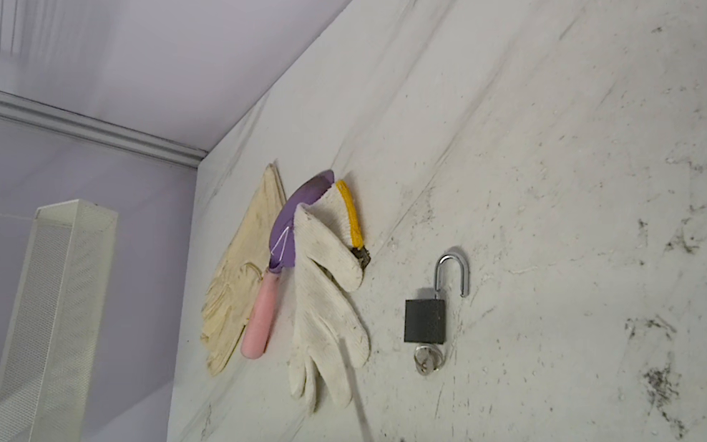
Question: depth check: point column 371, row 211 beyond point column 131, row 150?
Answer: No

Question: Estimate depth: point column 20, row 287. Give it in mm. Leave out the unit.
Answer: 738

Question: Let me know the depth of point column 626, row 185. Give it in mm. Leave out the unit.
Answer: 240

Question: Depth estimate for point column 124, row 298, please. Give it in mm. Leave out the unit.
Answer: 835

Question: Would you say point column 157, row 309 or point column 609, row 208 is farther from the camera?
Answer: point column 157, row 309

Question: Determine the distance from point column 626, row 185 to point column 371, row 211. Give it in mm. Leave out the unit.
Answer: 220

